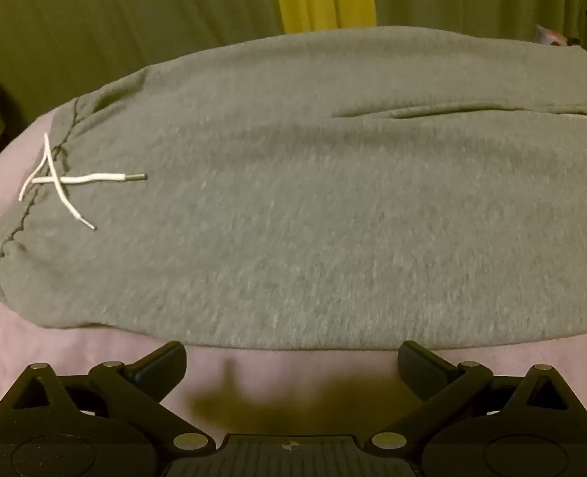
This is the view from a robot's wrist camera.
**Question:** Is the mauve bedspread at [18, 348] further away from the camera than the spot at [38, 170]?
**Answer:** No

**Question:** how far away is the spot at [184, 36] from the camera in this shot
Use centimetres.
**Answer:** That's 105.6 cm.

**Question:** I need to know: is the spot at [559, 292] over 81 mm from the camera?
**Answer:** Yes

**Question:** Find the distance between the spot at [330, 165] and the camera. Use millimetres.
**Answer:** Roughly 249 mm from the viewpoint.

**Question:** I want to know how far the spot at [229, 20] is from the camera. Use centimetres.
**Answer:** Somewhere near 103.0 cm.

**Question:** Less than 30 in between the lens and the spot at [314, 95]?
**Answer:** Yes

